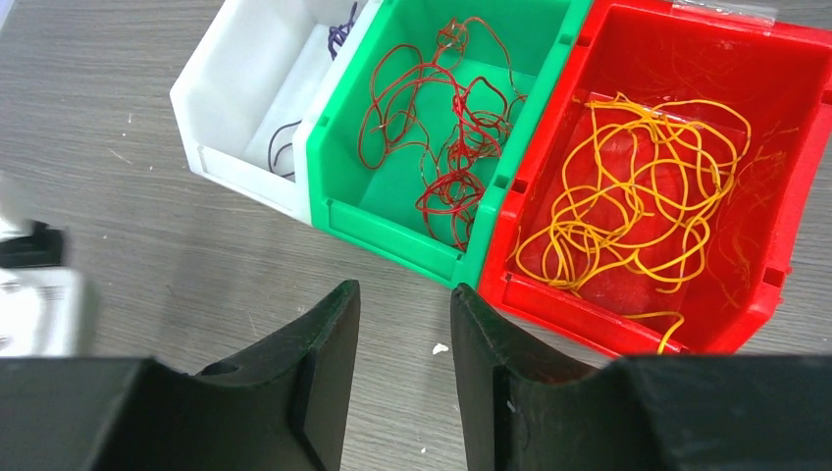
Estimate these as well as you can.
> Would a 24 centimeters advance of the TCP along its approach vector fall short of the red bin at 656,53? (yes/no)
No
> How far laterally do the gripper fingers have to travel to be aligned with the red bin at 656,53, in centimeters? No need to be exact. Just the number. Count right as positive.
+14
> Compute the depth of the white plastic bin at 255,83 in camera coordinates. [centimeters] No need to be exact. Just the number.
34
> Relative to my fingertips, how far to the side is the white plastic bin at 255,83, in centimeters? No need to be exact. Just the number. Positive means right.
-12
